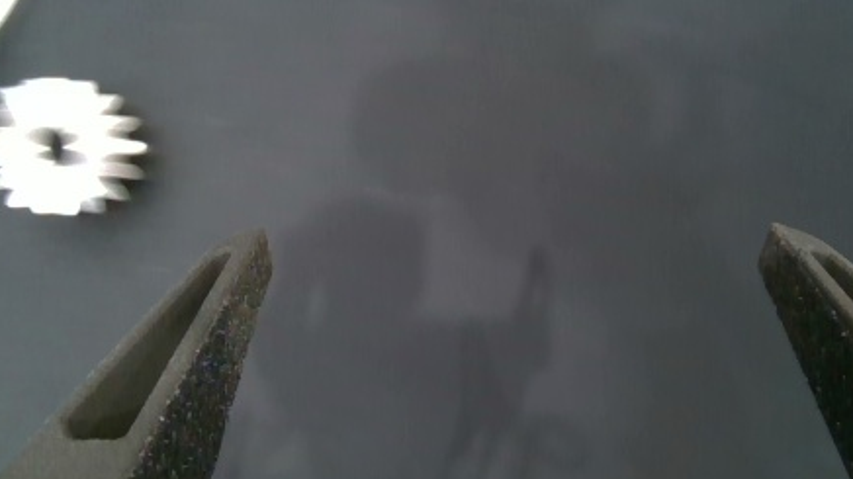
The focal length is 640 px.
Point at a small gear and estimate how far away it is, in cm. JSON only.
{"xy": [59, 145], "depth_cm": 24.0}
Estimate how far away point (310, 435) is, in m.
0.290
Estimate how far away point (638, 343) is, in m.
0.309
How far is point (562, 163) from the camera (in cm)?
29.5
